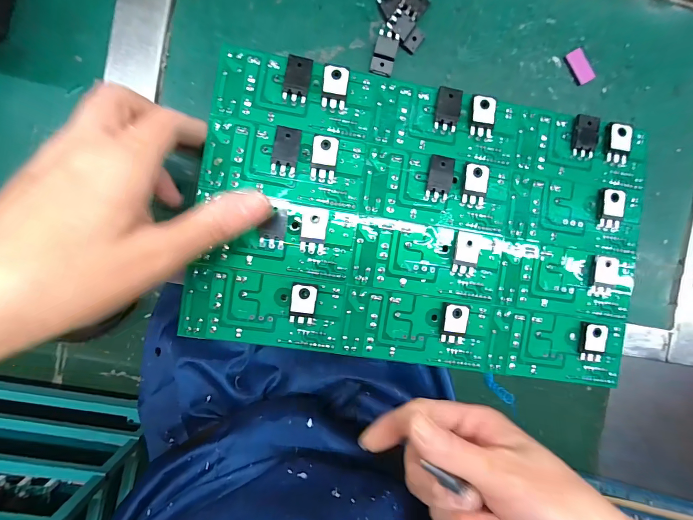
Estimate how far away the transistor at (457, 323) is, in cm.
21.4
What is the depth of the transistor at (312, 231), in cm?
20.4
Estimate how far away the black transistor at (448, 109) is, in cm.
21.6
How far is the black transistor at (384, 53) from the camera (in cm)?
23.5
